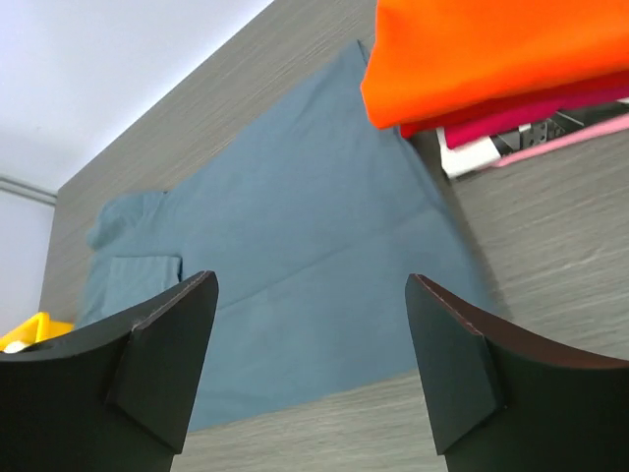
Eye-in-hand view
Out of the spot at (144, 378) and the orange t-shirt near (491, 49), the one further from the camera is the orange t-shirt near (491, 49).
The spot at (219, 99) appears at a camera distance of 57.8 cm.
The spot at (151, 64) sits 67.1 cm from the camera.
